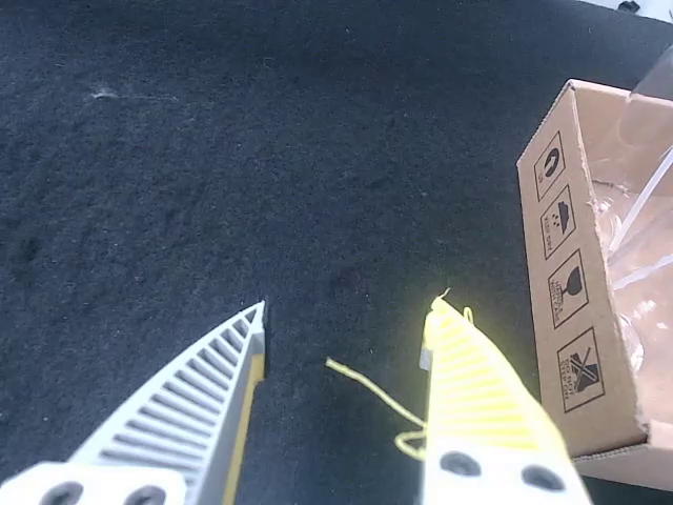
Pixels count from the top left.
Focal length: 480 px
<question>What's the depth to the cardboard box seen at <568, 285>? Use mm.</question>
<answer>175 mm.</answer>
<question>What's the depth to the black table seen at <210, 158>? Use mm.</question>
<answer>229 mm.</answer>
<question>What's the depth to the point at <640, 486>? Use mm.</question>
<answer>162 mm.</answer>
